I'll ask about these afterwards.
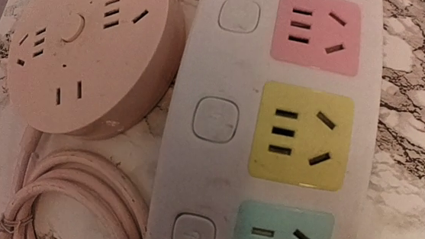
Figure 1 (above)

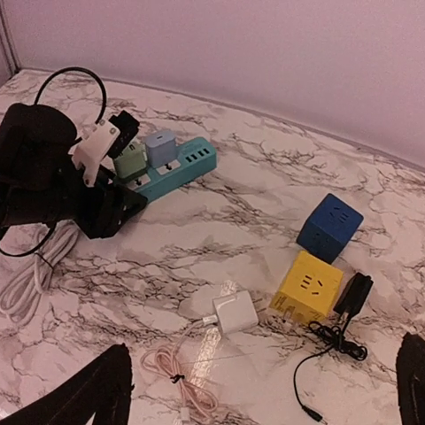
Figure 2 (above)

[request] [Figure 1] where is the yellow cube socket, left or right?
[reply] right
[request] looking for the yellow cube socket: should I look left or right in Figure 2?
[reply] right
